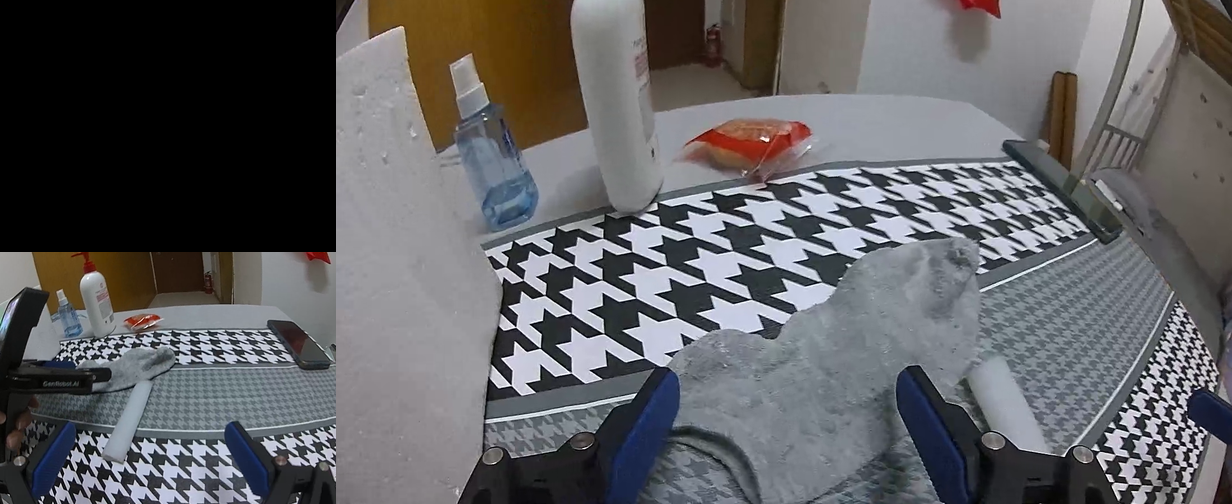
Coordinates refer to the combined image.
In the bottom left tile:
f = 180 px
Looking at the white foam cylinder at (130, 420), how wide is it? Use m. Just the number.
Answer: 0.022
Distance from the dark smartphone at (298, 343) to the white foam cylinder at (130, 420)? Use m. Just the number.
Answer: 0.308
